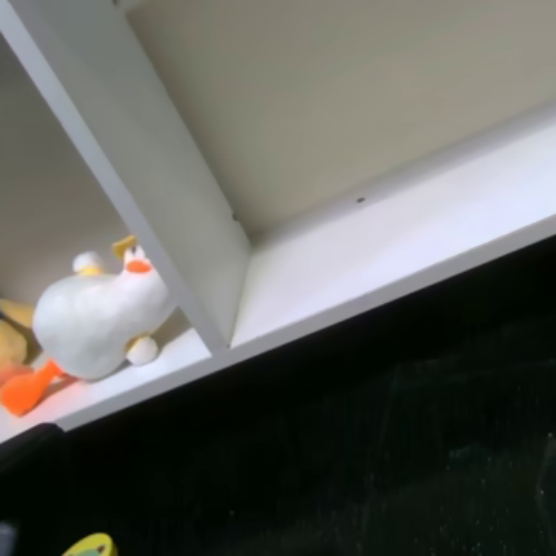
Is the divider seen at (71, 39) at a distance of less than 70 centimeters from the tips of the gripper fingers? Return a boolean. True
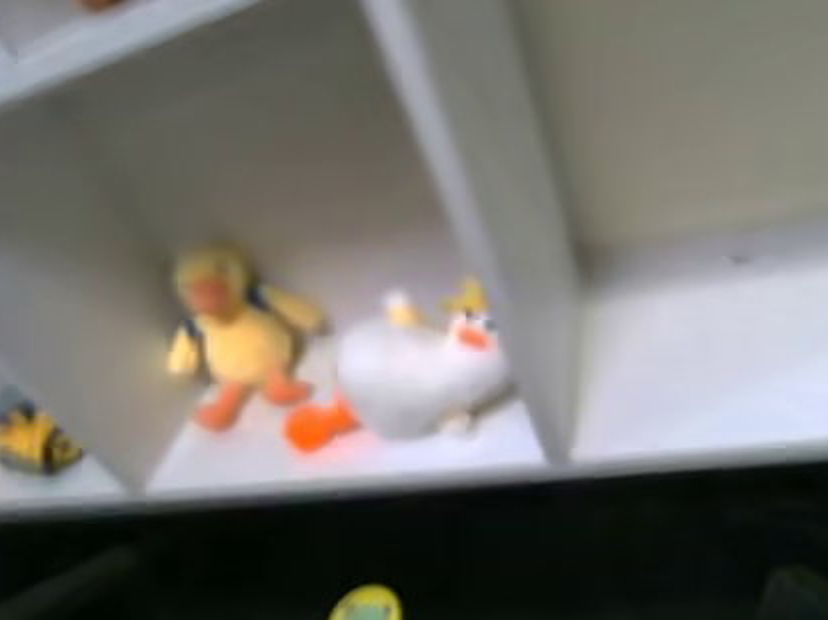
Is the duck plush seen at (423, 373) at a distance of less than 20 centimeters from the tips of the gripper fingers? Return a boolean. False
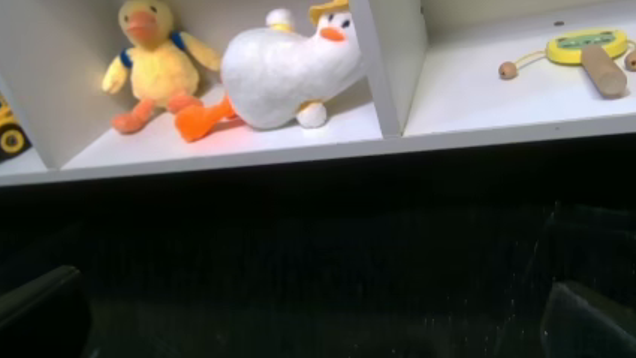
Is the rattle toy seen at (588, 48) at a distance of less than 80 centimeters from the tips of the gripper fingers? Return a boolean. True
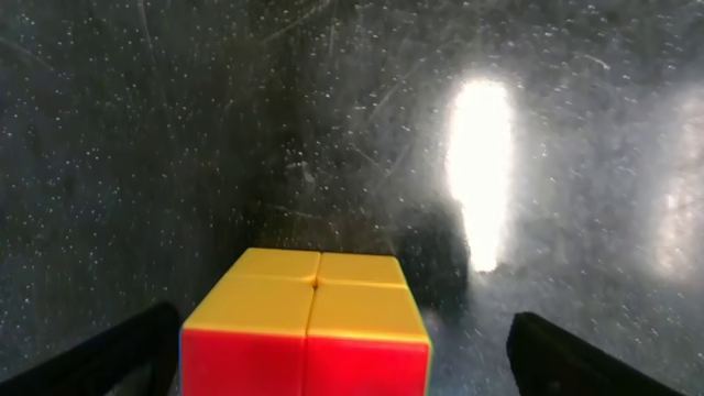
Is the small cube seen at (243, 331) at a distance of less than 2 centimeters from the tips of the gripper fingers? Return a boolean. False
